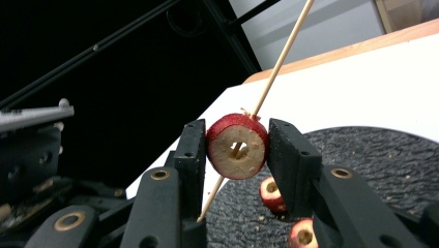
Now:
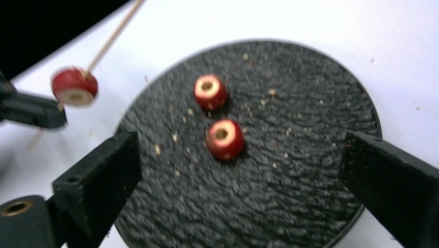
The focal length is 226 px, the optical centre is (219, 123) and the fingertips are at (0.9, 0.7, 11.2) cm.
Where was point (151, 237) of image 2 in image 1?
out of view
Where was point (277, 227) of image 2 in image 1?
out of view
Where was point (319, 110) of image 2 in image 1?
[410, 186]
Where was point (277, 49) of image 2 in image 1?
[331, 135]
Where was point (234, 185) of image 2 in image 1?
out of view
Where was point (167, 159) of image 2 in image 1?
out of view
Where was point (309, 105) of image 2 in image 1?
[394, 184]
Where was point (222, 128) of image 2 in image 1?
[304, 230]
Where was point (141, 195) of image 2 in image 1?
out of view
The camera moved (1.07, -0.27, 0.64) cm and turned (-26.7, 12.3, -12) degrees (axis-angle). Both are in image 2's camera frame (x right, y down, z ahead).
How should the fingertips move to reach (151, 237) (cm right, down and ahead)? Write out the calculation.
In image 1: out of view, so can't triangulate
Depth ≈ 14.4 cm
Right of the camera = (x − centre x) × depth / focal length = (151 − 219) × 14.4 / 226 = -4.3 cm
Down from the camera = (y − centre y) × depth / focal length = (237 − 123) × 14.4 / 226 = 7.3 cm
Offset = (right, down, depth) − fingertips = (-4.3, 7.3, 14.4) − (0.9, 0.7, 11.2) = (-5.2, 6.6, 3.2) cm
Between the fingers? no
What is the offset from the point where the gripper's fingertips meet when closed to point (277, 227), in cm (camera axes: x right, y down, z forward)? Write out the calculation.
In image 1: out of view, so can't triangulate
Depth ≈ 12.8 cm
Right of the camera ≈ 3.4 cm
Down from the camera ≈ 6.0 cm
Offset = (right, down, depth) − fingertips = (3.4, 6.0, 12.8) − (0.9, 0.7, 11.2) = (2.5, 5.3, 1.6) cm
Between the fingers? no
